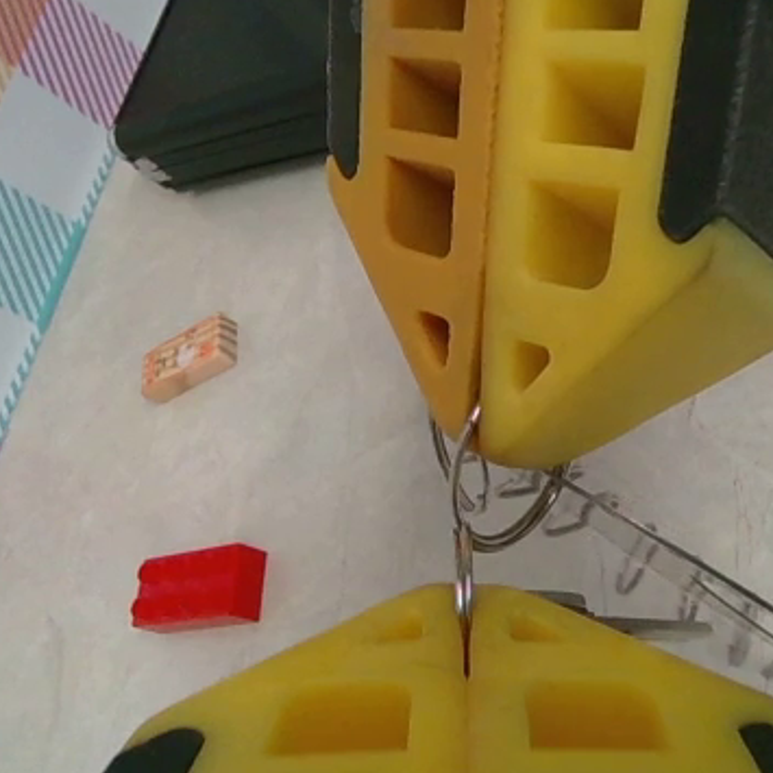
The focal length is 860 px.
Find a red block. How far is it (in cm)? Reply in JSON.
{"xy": [194, 589], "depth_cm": 38.3}
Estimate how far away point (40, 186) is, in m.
0.66
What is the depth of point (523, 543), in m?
0.33
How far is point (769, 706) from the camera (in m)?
0.07
